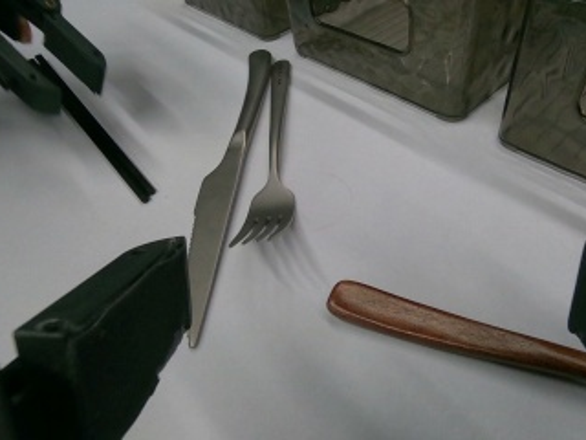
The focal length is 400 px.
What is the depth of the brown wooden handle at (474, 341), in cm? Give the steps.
True size ≈ 1.2 cm
Edge pixels: (471, 354), (481, 322)
Size in the image = √((481 − 471)² + (354 − 322)²) = 34 px
Depth = focal length × true size / size in the image = 400 × 1.2 / 34 = 14.1 cm
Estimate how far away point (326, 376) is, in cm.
14.3
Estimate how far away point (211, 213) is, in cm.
19.9
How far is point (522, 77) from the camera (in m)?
0.183
